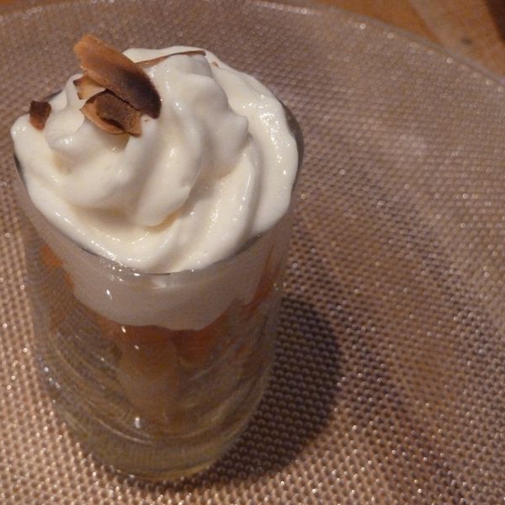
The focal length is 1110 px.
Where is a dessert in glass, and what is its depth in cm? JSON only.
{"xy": [156, 251], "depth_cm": 19.8}
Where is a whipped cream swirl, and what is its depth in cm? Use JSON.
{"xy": [166, 167], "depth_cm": 20.2}
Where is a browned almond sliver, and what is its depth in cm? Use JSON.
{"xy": [118, 75], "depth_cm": 20.3}
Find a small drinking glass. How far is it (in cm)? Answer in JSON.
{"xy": [154, 343], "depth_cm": 21.6}
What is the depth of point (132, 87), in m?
0.202
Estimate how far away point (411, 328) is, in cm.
28.6
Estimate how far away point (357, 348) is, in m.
0.283
